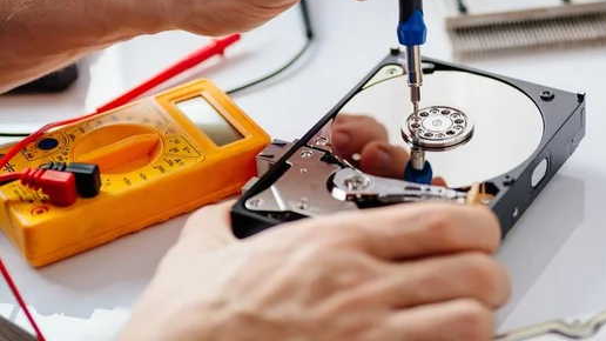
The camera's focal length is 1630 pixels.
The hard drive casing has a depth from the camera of 684 millimeters.
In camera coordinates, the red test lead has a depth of 820 millimeters.
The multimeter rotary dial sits 731 millimeters from the camera.
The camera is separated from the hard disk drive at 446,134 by 724 millimeters.
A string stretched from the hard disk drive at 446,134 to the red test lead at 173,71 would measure 166 millimeters.
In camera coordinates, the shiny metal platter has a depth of 731 millimeters.
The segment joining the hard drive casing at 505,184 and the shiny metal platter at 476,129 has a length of 53 millimeters.
